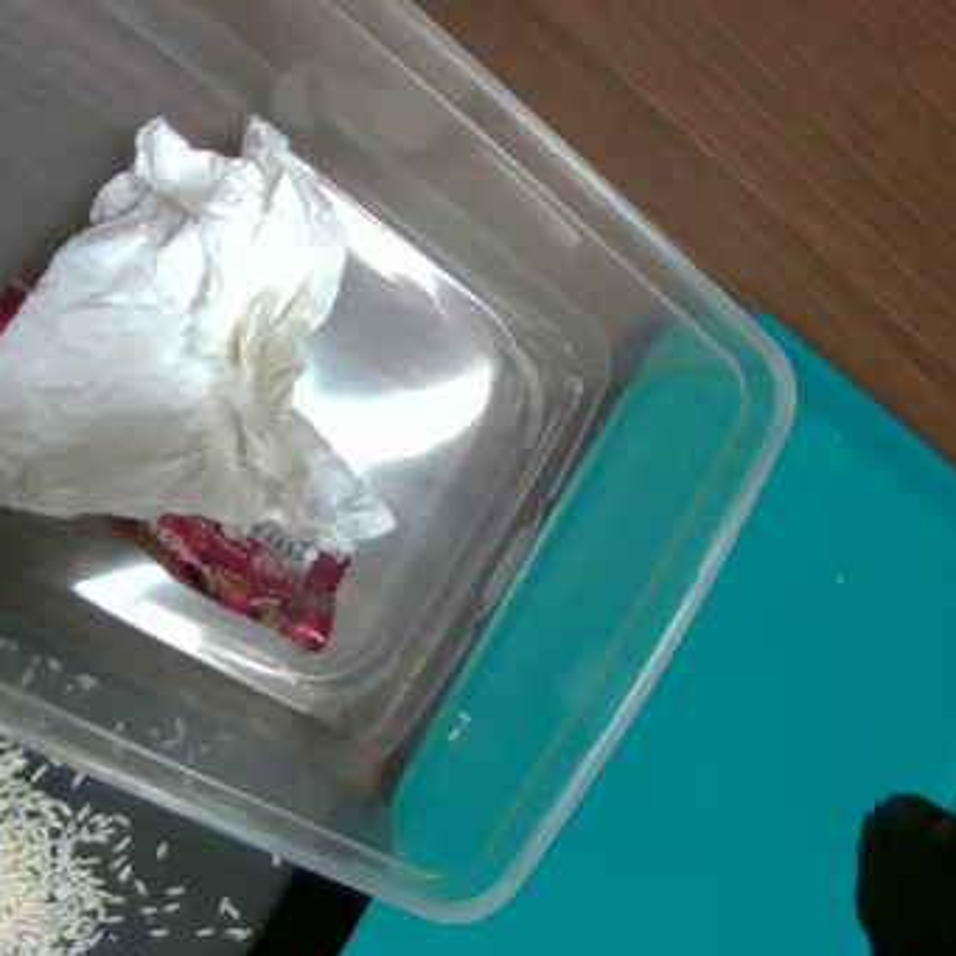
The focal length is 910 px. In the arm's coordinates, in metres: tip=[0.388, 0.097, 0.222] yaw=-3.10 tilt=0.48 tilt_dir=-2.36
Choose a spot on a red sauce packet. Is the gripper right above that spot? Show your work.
Red sauce packet: pixel (262, 573)
Spot straight below the gripper: (204, 539)
Error right in the picture ≈ 0.018 m
Error up in the picture ≈ -0.012 m
Picture right, in the arm's axes = (cos(yaw), sin(yaw)) = (cos(-3.10), sin(-3.10)) = (-0.999, -0.042)
Picture up, in the arm's axes = (-sin(yaw), cos(yaw)) = (0.042, -0.999)
Move = error right × picture right + error up × picture up = 0.018 × (-0.999, -0.042) + (-0.012) × (0.042, -0.999) = (-0.018, 0.011) m
Target = tip + move = (0.388, 0.097) + (-0.018, 0.011) = (0.370, 0.108) m
Length of the move = √((-0.018)² + 0.011²) = 0.021 m
Lined up (within 0.02 m)? 0.021 ≥ 0.02, so no
